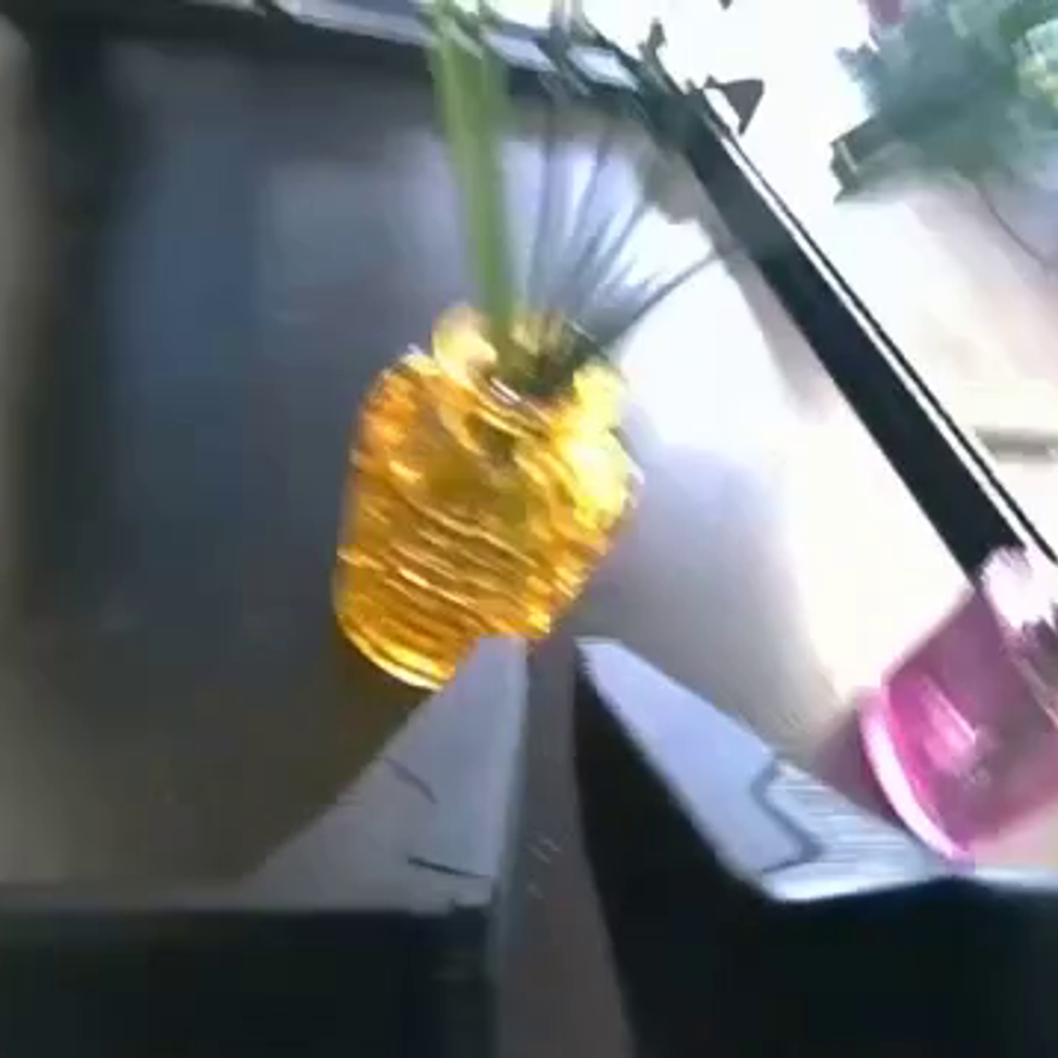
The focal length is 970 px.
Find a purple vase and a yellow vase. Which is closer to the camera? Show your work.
Purple vase: at (1006, 710), depth ≈ 26.3 cm
Yellow vase: at (495, 474), depth ≈ 22.6 cm
Depths: 22.6 < 26.3
Closer to the camera: yellow vase
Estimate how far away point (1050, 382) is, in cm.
229.4
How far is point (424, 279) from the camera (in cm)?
42.0
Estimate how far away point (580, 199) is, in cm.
51.2
